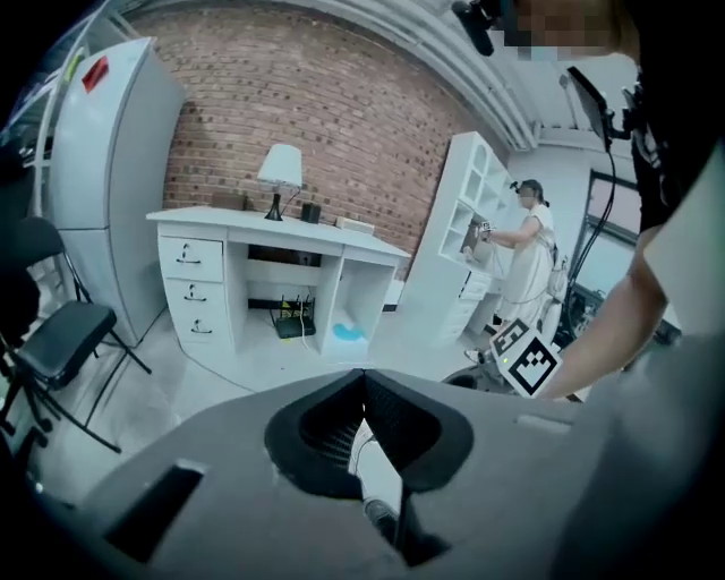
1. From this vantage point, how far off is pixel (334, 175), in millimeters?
1117
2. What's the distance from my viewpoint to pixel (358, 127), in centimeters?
100.6
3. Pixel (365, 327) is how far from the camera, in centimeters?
120.2
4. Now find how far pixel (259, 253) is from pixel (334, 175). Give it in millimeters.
792
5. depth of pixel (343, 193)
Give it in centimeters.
120.4
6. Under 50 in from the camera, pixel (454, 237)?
No
